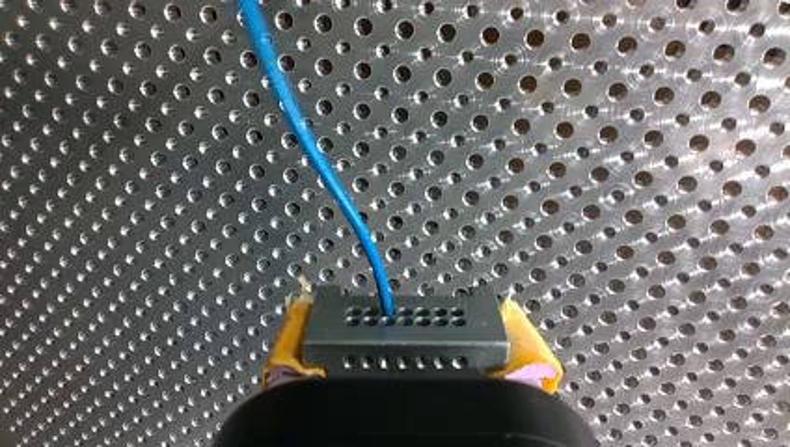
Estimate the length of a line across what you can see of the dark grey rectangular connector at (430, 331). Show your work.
Real span ≈ 4.0 cm
Endpoints: (308, 331), (503, 331)
Span in the image = 503 - 308 = 195 px
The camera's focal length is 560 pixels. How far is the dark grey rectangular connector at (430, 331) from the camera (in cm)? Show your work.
Distance from the camera = focal length · real span / span in the image = 560 · 4.0 / 195 = 11.5 cm
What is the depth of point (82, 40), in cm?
30.2
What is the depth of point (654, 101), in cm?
25.7
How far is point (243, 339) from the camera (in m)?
0.375
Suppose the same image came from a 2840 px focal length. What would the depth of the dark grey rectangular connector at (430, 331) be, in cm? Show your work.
Distance from the camera = focal length · real span / span in the image = 2840 · 4.0 / 195 = 58.3 cm
